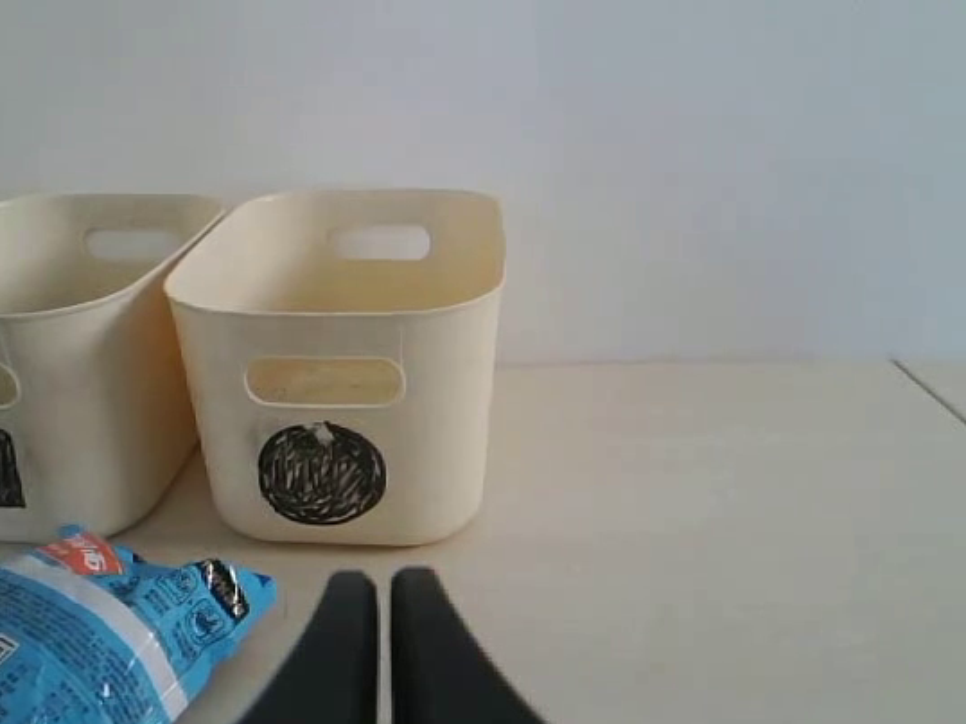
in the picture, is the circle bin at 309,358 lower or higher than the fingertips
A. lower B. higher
B.
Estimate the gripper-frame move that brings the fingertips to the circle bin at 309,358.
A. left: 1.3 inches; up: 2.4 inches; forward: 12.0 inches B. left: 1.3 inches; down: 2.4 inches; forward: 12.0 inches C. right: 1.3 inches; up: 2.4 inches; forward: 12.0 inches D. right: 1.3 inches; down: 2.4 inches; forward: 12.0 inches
B.
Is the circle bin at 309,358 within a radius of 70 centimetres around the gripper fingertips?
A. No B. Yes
B.
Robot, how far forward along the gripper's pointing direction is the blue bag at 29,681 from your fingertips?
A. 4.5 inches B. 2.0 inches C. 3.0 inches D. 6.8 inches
D.
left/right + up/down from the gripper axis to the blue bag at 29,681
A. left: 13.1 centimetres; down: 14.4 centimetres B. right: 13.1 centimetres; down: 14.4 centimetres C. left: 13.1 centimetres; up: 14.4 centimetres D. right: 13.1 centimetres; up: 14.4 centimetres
A.
